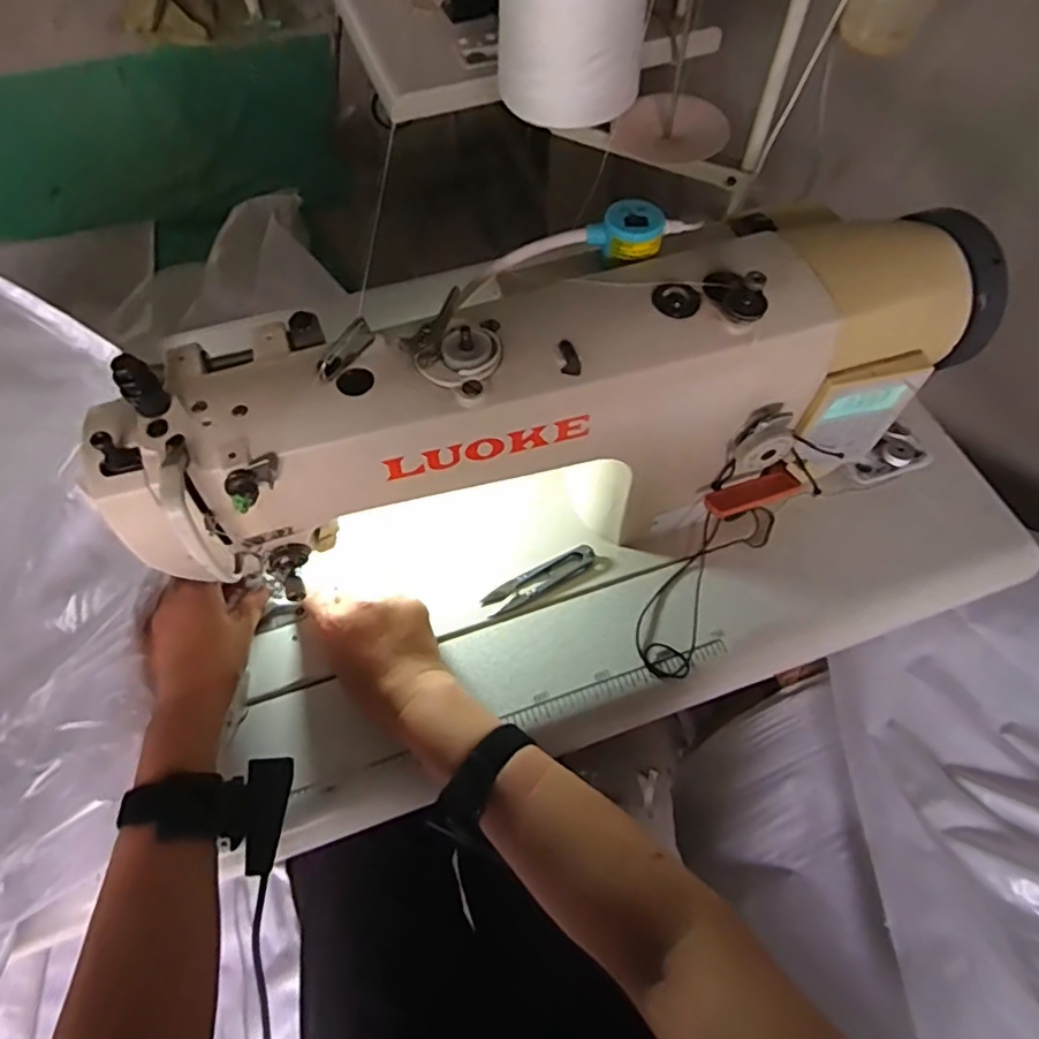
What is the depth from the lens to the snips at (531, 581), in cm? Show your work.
Edges: (483, 607), (593, 549)
True span across the line of sight ≈ 10.3 cm
Apparent span = √((593 − 483)² + (607 − 549)²) = 124 px
Focal length ≈ 650 px
Depth = focal length × true span / apparent span = 650 × 10.3 / 124 = 54.0 cm
